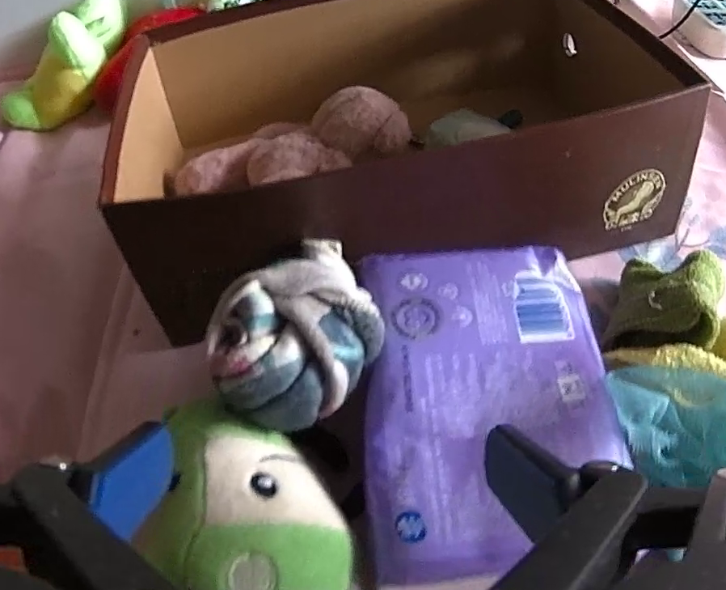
Prompt: closer one? the spot at pixel (639, 367) / the spot at pixel (580, 52)
Response: the spot at pixel (639, 367)

Prompt: Between the spot at pixel (201, 579) and the spot at pixel (680, 351), which is further from where the shot was taken?
Response: the spot at pixel (680, 351)

Prompt: How far do you reckon the spot at pixel (680, 351) is from the spot at pixel (594, 363)? A rough figure will do.
Response: 51 mm

Prompt: Would the spot at pixel (594, 363) be farther from the viewpoint than the spot at pixel (513, 207)?
Response: no

Prompt: Say the depth of the spot at pixel (242, 416). A rough figure will do.
Response: 233 mm

